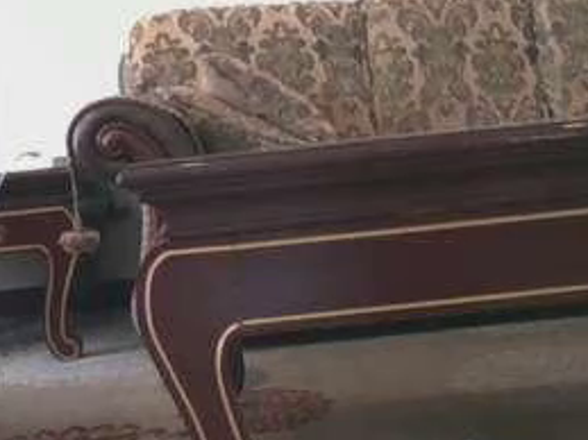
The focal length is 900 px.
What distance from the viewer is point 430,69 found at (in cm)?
281.0

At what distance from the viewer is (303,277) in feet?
3.450

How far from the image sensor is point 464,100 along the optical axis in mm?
2806

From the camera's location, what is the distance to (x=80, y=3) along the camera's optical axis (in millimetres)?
3000

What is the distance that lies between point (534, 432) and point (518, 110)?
147.4cm

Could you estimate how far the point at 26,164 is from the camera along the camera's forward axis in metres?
2.231

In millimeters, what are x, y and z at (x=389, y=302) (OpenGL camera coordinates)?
(109, -98, -1064)

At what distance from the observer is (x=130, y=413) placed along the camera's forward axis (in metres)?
1.770

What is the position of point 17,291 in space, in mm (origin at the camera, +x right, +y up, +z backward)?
(-930, -240, -2923)

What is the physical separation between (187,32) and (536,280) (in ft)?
6.217

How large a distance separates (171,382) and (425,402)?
0.784m

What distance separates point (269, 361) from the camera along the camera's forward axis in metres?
2.096

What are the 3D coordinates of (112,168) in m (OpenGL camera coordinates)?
(-0.439, 0.122, -2.128)

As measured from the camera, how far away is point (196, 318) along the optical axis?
1.043 meters

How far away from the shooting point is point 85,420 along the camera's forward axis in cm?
174.2

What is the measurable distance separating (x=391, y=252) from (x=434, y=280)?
62mm
